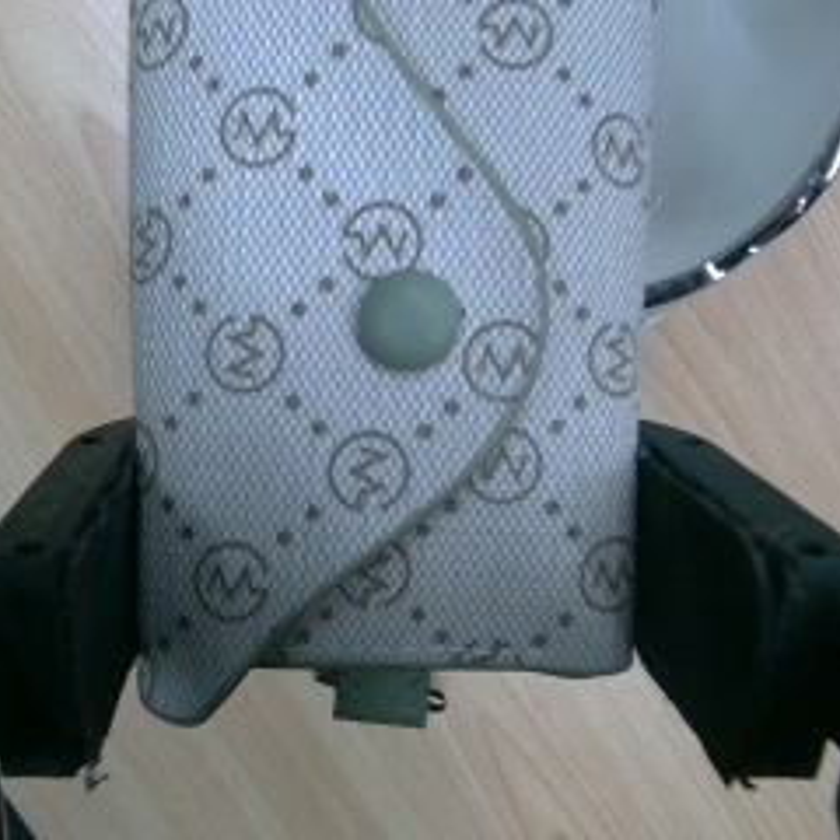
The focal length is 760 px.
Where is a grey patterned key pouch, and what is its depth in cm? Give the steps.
Position in the image: (393, 148)
Endpoints: (138, 362), (635, 362)
Apparent span = 635 − 138 = 497 px
Physical span ≈ 5.4 cm
Distance = focal length × physical span / apparent span = 760 × 5.4 / 497 = 8.3 cm
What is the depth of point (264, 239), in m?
0.079
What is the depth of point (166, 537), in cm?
8.4
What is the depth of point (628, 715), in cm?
25.1
